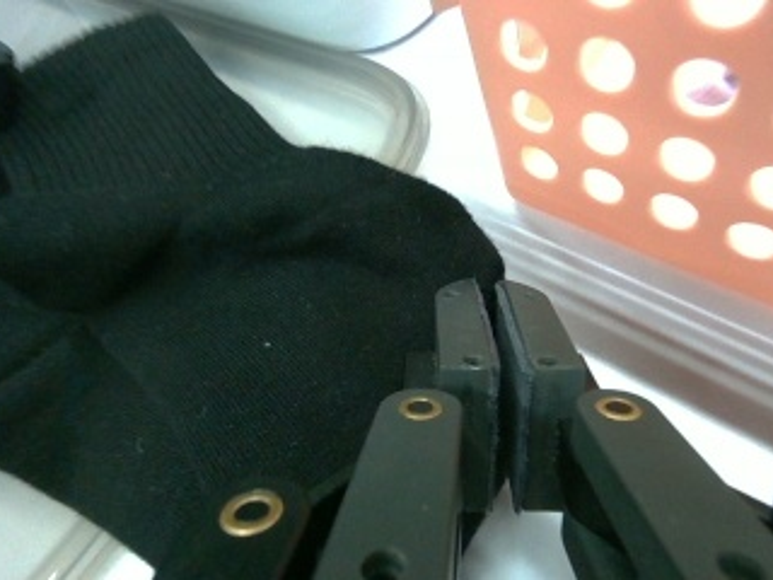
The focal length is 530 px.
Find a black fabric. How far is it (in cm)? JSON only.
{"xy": [199, 267], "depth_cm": 12.7}
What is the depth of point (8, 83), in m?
0.160
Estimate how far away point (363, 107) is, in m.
0.169
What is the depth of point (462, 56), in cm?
17.1
